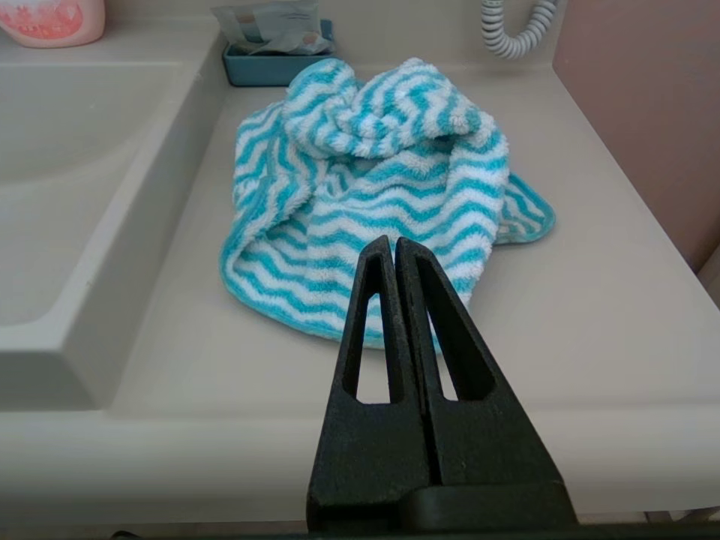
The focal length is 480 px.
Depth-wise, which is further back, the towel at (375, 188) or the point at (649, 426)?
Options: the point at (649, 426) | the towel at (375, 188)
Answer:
the towel at (375, 188)
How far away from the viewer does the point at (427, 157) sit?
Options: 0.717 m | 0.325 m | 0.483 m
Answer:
0.325 m
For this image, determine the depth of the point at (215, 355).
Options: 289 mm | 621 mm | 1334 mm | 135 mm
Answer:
289 mm
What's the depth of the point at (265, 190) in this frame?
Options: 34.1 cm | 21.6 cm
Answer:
34.1 cm
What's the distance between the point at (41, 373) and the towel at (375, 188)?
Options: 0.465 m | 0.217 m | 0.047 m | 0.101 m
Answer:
0.217 m
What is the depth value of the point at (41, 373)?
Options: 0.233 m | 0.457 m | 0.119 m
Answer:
0.233 m
